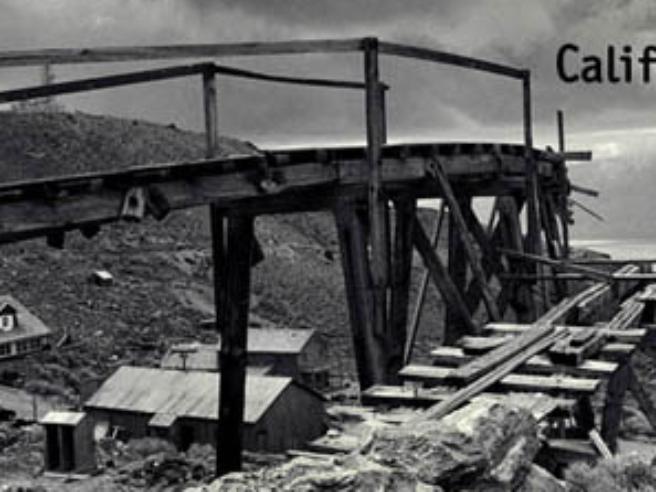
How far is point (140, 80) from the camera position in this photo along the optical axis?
27.8 feet

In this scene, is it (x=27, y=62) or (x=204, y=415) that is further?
(x=204, y=415)

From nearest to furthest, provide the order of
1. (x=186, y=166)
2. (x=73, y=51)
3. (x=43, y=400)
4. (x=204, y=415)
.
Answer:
(x=73, y=51)
(x=186, y=166)
(x=204, y=415)
(x=43, y=400)

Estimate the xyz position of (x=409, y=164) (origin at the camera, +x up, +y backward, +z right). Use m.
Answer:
(0.98, -11.24, 0.98)

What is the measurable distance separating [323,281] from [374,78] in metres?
57.1

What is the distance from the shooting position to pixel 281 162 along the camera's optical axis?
371 inches

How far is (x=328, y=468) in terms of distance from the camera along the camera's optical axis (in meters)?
5.68

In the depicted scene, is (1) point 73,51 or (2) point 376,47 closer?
(1) point 73,51

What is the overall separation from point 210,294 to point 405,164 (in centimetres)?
5041

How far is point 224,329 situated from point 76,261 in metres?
53.2

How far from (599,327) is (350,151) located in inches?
133

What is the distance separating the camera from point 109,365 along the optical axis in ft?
152

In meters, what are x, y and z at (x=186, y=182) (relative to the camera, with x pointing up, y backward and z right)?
(0.59, -8.63, -1.30)

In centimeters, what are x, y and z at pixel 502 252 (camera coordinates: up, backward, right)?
(-10, -1386, 257)

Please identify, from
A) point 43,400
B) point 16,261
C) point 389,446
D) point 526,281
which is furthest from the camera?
point 16,261

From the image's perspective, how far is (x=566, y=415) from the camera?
302 inches

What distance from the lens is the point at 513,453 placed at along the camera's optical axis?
19.4 ft

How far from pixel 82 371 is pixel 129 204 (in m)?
38.5

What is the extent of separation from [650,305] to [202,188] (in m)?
6.17

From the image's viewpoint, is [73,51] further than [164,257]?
No

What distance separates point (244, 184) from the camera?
360 inches

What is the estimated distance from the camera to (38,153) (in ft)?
257

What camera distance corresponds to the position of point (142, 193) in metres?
8.14
